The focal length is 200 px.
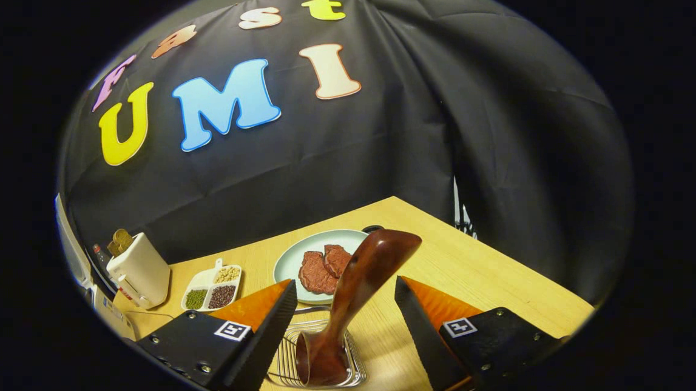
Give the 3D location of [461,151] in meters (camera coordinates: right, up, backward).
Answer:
(0.387, 0.171, -0.572)

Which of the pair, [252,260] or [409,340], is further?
[252,260]

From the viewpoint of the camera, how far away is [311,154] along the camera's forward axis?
57.4 centimetres

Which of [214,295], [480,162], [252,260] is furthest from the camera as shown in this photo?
[480,162]

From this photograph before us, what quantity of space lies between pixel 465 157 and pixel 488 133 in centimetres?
12.9

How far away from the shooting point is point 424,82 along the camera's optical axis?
56.1 centimetres

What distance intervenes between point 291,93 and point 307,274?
57.1cm

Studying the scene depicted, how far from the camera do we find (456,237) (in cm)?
32.4

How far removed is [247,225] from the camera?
1.799ft

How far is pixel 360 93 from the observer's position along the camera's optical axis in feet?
1.88

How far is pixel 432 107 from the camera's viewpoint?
0.58 metres

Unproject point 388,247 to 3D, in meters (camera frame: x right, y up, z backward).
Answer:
(0.018, -0.026, -0.081)

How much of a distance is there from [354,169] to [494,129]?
1.605 feet

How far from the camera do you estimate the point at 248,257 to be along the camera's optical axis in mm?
399

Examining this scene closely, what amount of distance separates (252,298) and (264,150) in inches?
20.49

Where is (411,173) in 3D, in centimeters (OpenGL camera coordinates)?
(21.7, 8.6, -64.5)

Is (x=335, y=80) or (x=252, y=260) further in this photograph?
(x=335, y=80)

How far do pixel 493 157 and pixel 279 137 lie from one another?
26.28 inches

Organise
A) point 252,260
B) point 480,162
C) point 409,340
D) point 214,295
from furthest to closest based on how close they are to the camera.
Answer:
point 480,162
point 252,260
point 214,295
point 409,340

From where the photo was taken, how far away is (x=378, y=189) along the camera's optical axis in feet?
2.13

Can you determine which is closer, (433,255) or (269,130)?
(433,255)

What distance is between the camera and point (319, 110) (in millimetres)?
555

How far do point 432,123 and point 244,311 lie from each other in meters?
0.72
